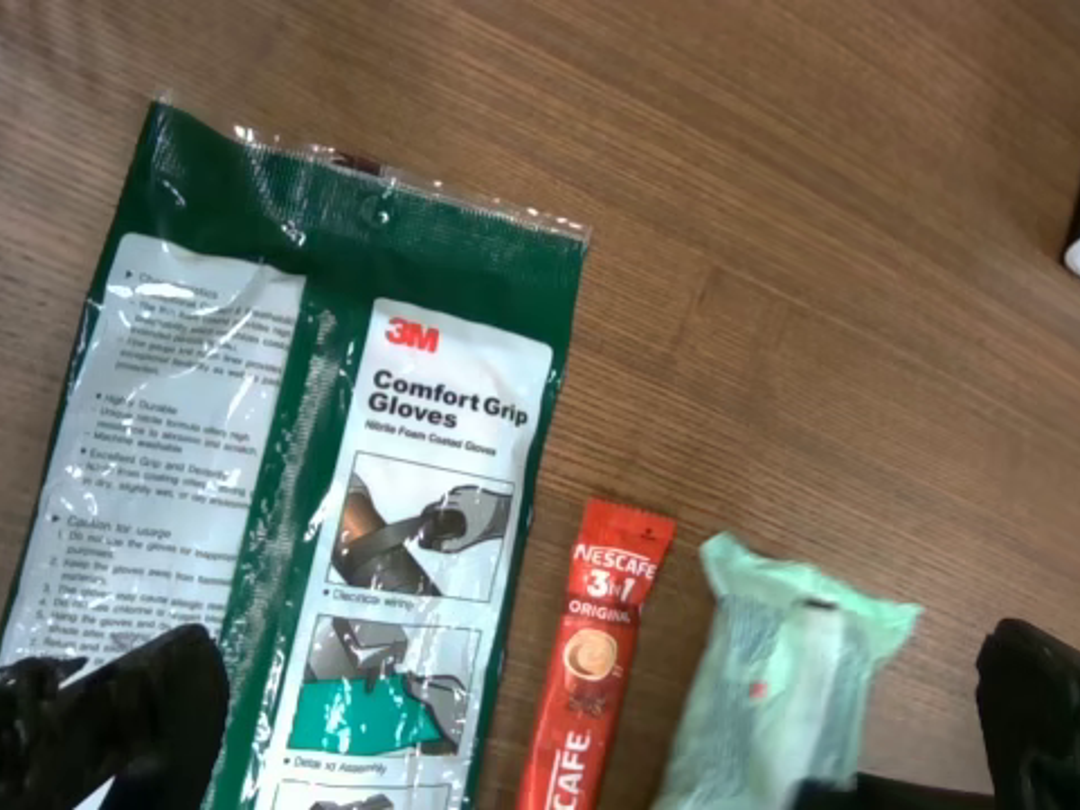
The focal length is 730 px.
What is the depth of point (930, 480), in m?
0.30
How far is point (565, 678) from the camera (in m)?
0.24
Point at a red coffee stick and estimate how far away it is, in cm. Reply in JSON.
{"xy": [622, 541], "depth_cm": 24.7}
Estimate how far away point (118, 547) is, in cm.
19.4
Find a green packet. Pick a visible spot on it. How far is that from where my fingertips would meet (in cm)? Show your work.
Where the fingertips would meet: at (600, 666), depth ~ 9.5 cm
Green packet: at (318, 363), depth ~ 21.2 cm
Ahead = object depth - fingertip depth = 21.2 - 9.5 = 11.7 cm
Right of the fingertips ~ -8.3 cm
Down from the fingertips ~ -4.7 cm
Straight-line distance = sqrt(ahead**2 + right**2 + down**2) = sqrt(11.7**2 + (-8.3)**2 + (-4.7)**2) = 15.1 cm
